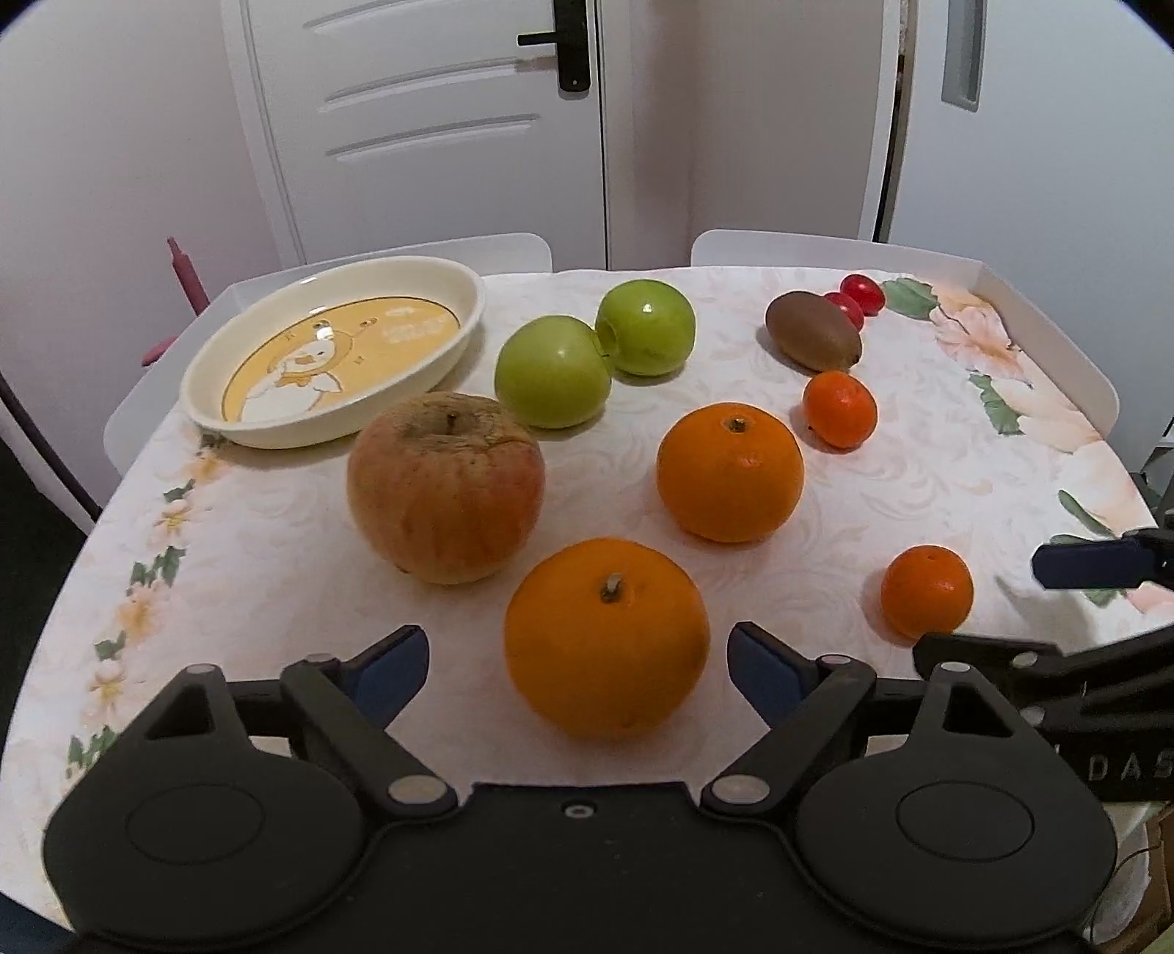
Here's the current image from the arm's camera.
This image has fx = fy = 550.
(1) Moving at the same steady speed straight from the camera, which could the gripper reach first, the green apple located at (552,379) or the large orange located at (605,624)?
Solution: the large orange
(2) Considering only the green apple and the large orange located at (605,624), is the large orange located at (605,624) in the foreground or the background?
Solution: the foreground
